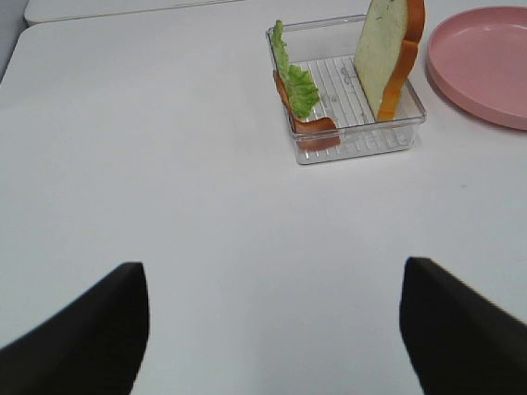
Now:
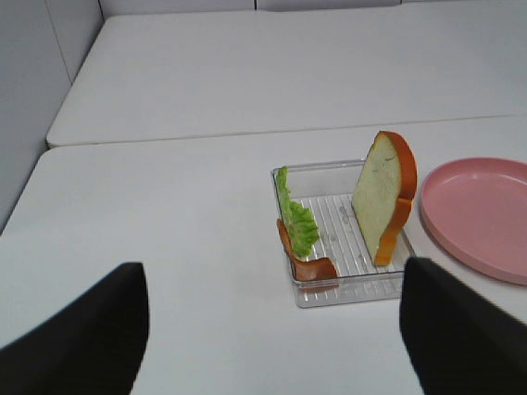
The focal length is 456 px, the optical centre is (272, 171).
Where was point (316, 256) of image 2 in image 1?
[316, 117]
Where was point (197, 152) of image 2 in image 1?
[186, 22]
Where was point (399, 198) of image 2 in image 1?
[405, 41]
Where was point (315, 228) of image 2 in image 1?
[315, 90]
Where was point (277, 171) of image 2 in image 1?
[272, 29]
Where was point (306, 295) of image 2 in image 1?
[306, 152]
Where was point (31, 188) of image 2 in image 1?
[15, 66]
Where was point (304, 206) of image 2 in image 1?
[303, 69]
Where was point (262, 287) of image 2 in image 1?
[262, 148]
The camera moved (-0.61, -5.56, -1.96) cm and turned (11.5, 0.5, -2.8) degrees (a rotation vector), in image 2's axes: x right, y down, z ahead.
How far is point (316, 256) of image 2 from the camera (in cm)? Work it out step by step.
Same point in image 1: (316, 117)
Lens distortion: small
Without the rotation = (316, 117) rotated by (-11.5, -0.5, 2.8) degrees = (312, 211)
Parallax in y = 211 - 256 = -45 px
Pixels from centre = 211 - 171 = 40 px
Depth = (focal length * move down - pixels from centre * move ahead) / parallax = (456 * (-5.56) - 40 * (-1.96)) / (-45) = (-2535.36 - (-78.4)) / (-45) = -2456.96 / (-45) = 54.6 cm
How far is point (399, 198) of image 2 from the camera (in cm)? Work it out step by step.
Same point in image 1: (405, 41)
Lens distortion: small
Without the rotation = (405, 41) rotated by (-11.5, -0.5, 2.8) degrees = (400, 142)
Parallax in y = 142 - 198 = -56 px
Pixels from centre = 142 - 171 = -29 px
Depth = (focal length * move down - pixels from centre * move ahead) / parallax = (456 * (-5.56) - (-29) * (-1.96)) / (-56) = (-2535.36 - 56.84) / (-56) = -2592.2 / (-56) = 46.3 cm
